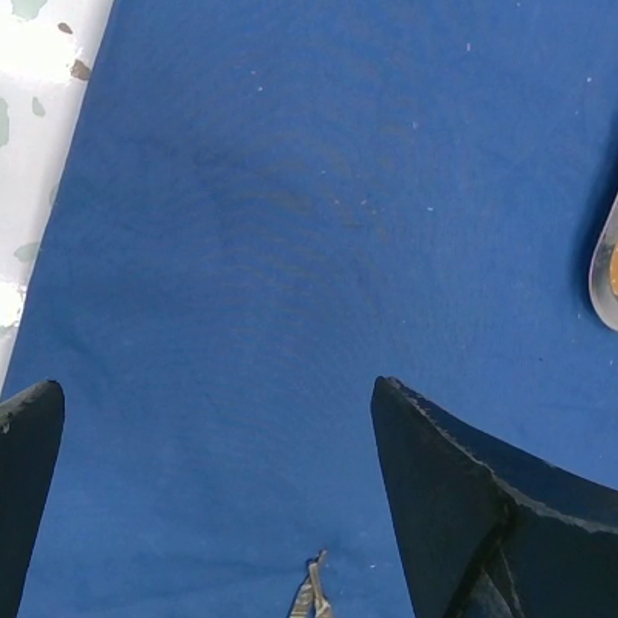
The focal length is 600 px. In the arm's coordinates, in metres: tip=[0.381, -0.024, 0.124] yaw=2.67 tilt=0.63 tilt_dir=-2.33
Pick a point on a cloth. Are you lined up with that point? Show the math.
Cloth: pixel (359, 127)
Going straight down, the gripper lands at: (177, 286)
Gap right in the picture ≈ 0.076 m
Gap up in the picture ≈ 0.064 m
Picture right, in the arm's axes = (cos(yaw), sin(yaw)) = (cos(2.67), sin(2.67)) = (-0.891, 0.454)
Picture up, in the arm's axes = (-sin(yaw), cos(yaw)) = (-0.454, -0.891)
Move = gap right × picture right + gap up × picture up = 0.076 × (-0.891, 0.454) + 0.064 × (-0.454, -0.891) = (-0.097, -0.023) m
Goal = tip + move = (0.381, -0.024) + (-0.097, -0.023) = (0.284, -0.047) m
Distance to move = √((-0.097)² + (-0.023)²) = 0.100 m
Lined up (within 0.02 m)? 0.100 ≥ 0.02, so no
